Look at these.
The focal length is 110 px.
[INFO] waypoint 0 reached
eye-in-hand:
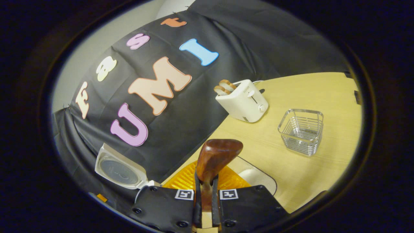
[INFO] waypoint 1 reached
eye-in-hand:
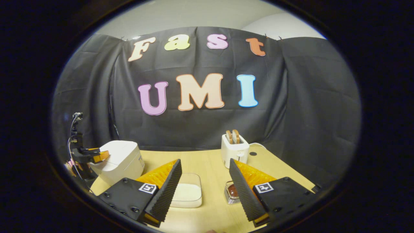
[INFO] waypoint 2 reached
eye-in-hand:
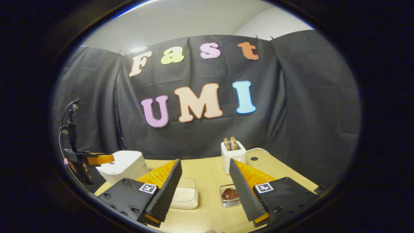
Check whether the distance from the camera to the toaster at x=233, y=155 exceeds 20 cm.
Yep

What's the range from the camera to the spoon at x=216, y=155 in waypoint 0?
Around 7.0 cm

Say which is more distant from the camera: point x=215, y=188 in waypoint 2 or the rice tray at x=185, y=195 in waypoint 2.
Point x=215, y=188 in waypoint 2

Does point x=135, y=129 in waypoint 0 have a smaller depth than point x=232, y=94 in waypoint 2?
Yep

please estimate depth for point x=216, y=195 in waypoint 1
Around 31.8 cm

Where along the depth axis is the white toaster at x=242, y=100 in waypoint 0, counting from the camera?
Around 35.9 cm

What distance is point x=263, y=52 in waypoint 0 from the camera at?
Around 62.9 cm

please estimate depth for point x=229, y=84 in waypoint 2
Around 81.8 cm

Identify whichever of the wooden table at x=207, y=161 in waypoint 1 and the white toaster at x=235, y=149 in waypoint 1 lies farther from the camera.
The wooden table

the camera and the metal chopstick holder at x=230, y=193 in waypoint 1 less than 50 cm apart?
Yep

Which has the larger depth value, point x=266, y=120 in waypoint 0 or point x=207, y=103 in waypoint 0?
Point x=207, y=103 in waypoint 0

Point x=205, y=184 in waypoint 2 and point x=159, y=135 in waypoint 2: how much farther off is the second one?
Around 39.8 cm

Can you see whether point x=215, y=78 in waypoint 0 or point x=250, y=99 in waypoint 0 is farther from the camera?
Point x=215, y=78 in waypoint 0

